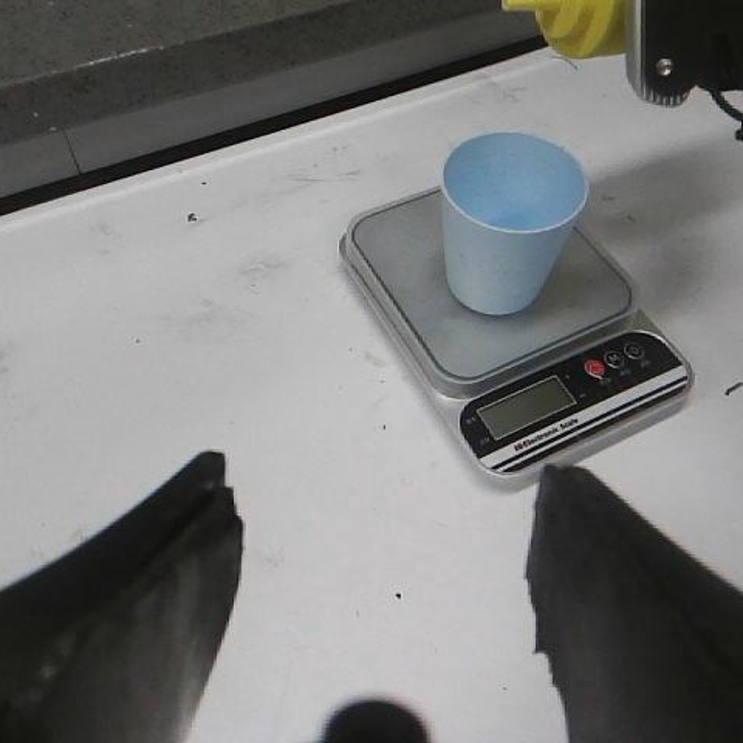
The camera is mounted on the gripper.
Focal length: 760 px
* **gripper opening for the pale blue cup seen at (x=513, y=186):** 3 in
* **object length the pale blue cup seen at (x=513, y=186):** 4 in
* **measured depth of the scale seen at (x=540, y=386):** 17 in
